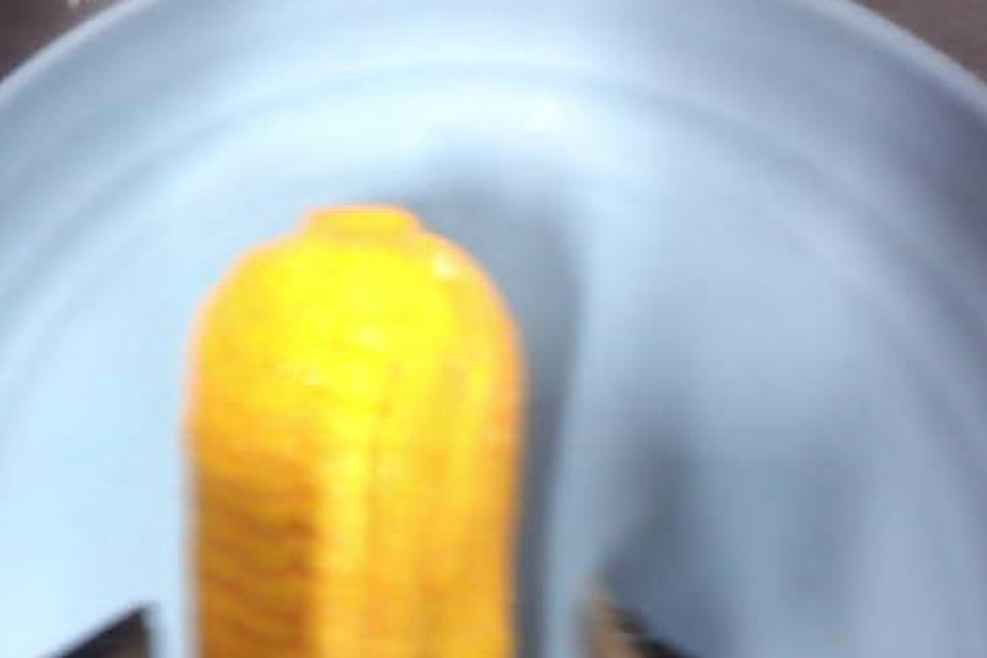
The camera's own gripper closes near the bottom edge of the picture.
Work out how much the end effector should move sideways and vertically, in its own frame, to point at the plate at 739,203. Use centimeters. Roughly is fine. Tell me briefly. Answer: Go 5 centimeters right and 6 centimeters up.
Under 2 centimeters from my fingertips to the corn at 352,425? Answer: No
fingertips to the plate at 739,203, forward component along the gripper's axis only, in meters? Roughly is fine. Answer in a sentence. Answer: The plate at 739,203 lies ahead of the gripper tips, along the gripper axis, by 0.02 meters.
